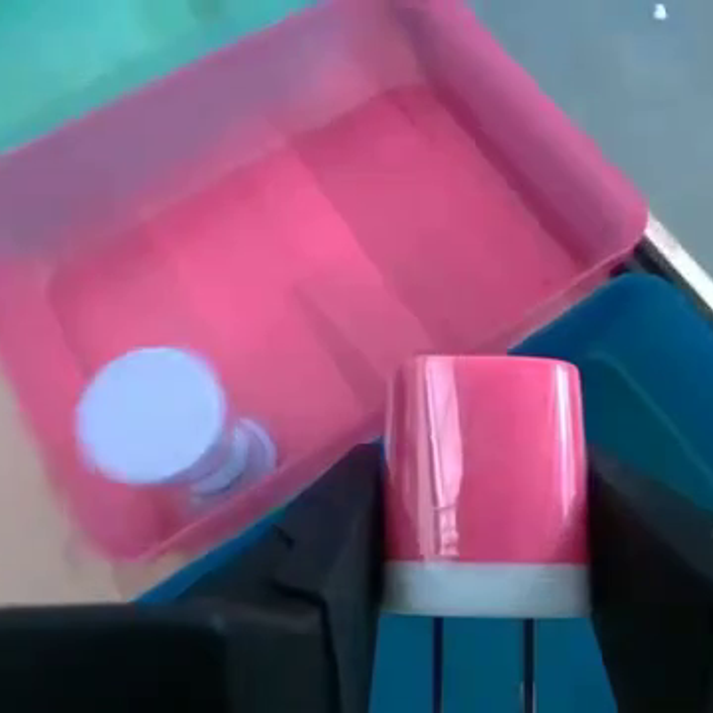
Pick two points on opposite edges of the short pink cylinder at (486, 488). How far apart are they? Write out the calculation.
Actual size ≈ 3.6 cm
Endpoints: (486, 357), (486, 616)
Apparent size = 616 - 357 = 259 px
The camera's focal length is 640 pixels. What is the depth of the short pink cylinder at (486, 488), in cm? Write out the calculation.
Depth = focal length * actual size / apparent size = 640 * 3.6 / 259 = 8.9 cm
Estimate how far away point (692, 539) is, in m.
0.070
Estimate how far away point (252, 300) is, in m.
0.324
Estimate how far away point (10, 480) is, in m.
0.291
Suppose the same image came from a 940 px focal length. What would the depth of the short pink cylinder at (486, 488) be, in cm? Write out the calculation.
Depth = focal length * actual size / apparent size = 940 * 3.6 / 259 = 13.1 cm
